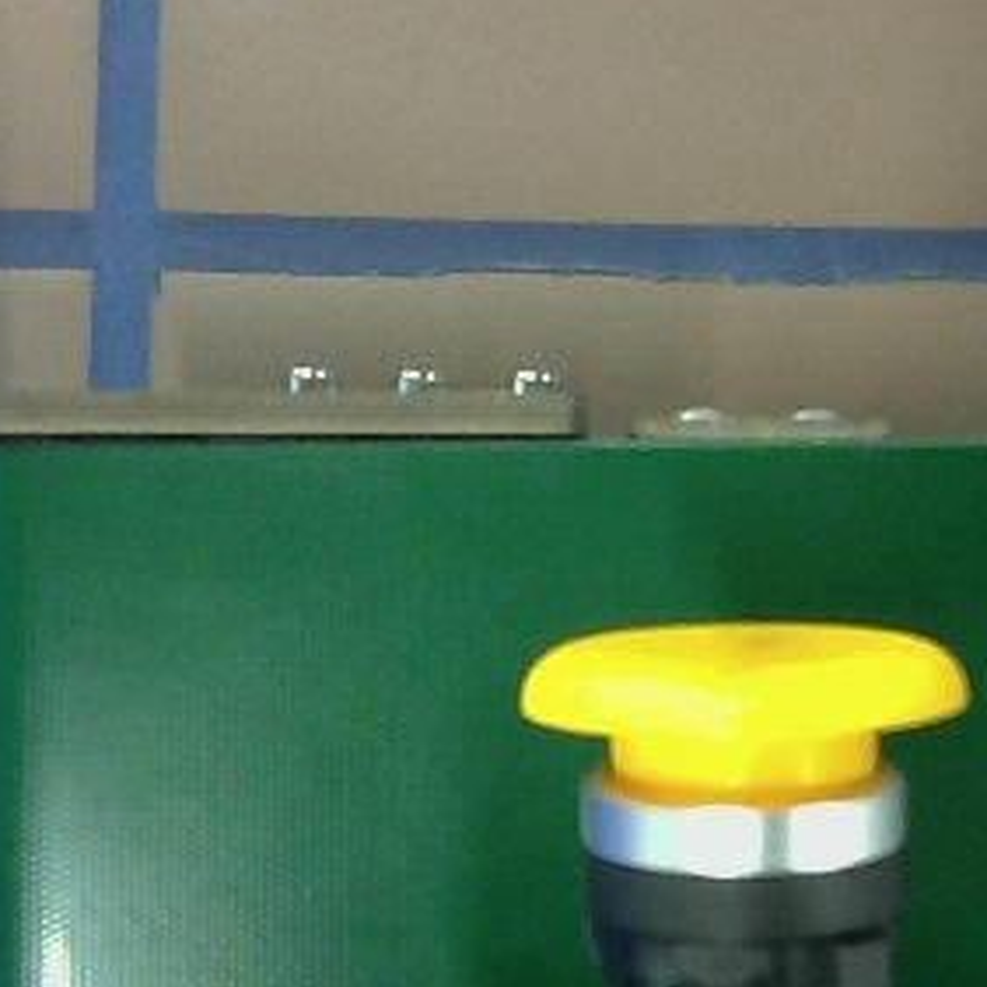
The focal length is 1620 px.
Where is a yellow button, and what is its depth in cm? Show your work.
Location: (715, 712)
Edge pixels: (526, 714), (953, 714)
Size in pixels = 953 - 526 = 427 px
Actual size ≈ 4.0 cm
Depth = focal length × actual size / size in pixels = 1620 × 4.0 / 427 = 15.2 cm
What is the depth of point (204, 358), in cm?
26.6
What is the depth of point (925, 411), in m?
0.27
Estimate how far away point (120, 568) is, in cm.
19.5
